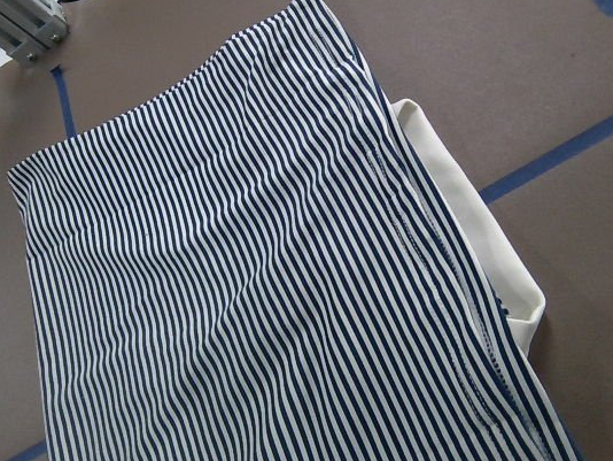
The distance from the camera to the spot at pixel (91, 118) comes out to 49.4 centimeters.
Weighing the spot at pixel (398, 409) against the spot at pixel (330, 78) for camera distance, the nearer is the spot at pixel (398, 409).
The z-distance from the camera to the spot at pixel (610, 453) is 24.9 centimeters.
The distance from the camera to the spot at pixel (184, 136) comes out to 43.0 centimeters.
